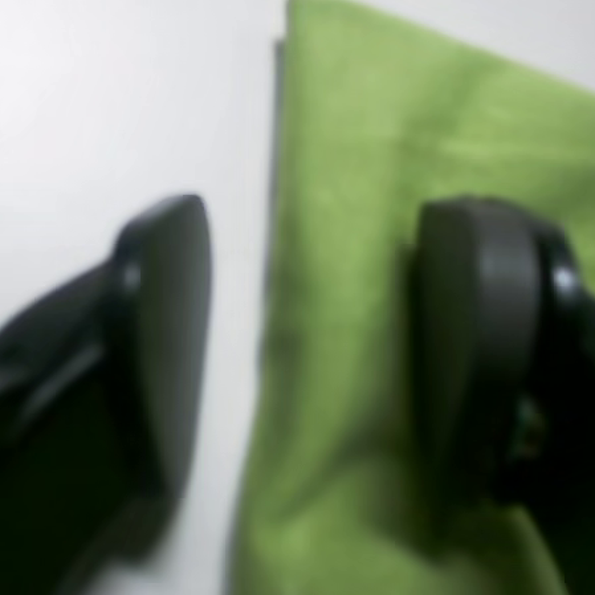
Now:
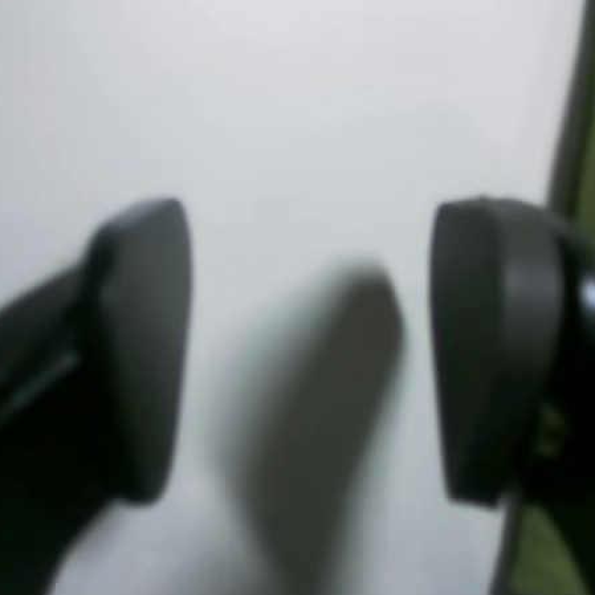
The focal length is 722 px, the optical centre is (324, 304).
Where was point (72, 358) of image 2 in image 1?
on the gripper
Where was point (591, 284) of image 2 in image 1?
on the gripper
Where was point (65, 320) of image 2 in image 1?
on the gripper
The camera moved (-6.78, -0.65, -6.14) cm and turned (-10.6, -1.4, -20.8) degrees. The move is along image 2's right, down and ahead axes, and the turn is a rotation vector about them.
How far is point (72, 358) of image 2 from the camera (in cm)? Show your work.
Match in image 1: it moves with the camera, so can't triangulate
Depth by eye ≈ 8.3 cm
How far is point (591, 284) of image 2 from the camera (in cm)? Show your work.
Match in image 1: it moves with the camera, so can't triangulate
Depth by eye ≈ 8.7 cm
